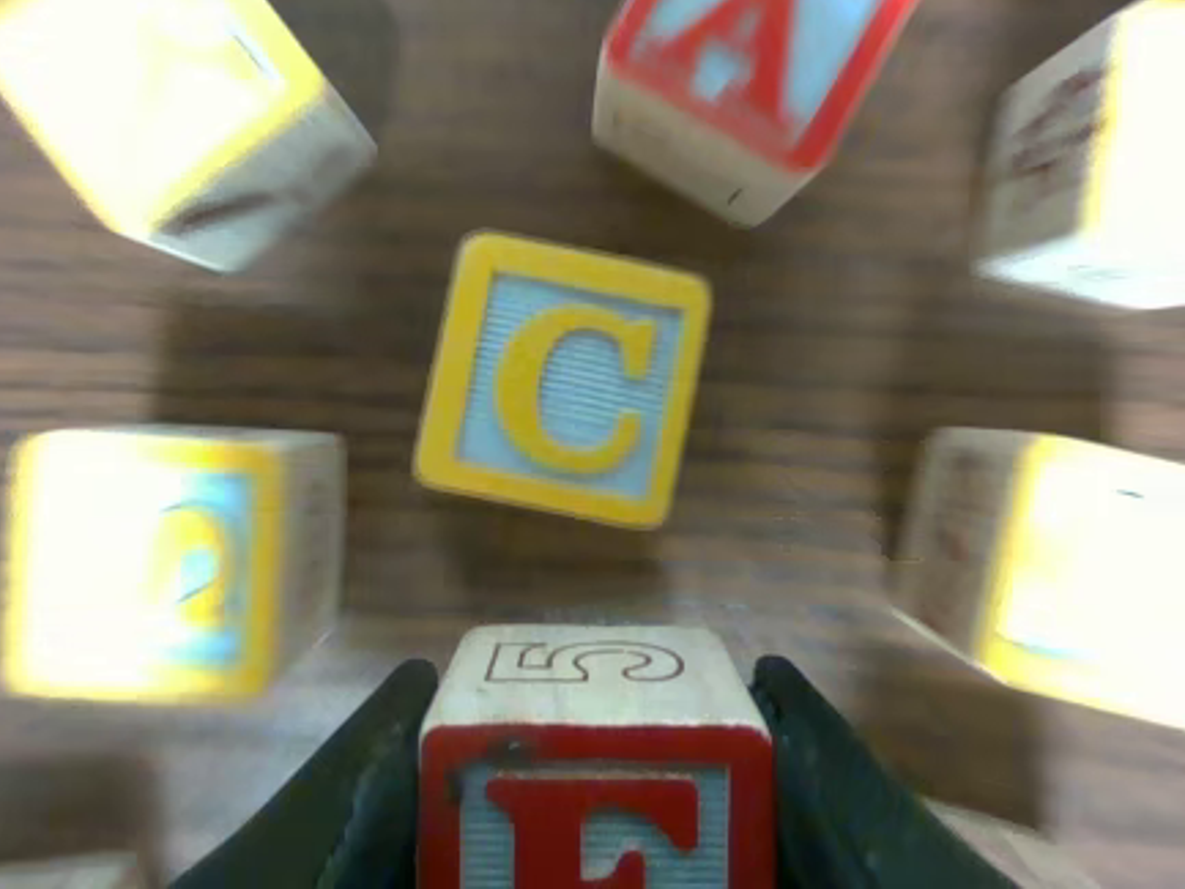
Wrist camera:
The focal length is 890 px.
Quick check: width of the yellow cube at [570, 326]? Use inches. 1.2 in
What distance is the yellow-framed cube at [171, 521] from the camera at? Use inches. 4.0 in
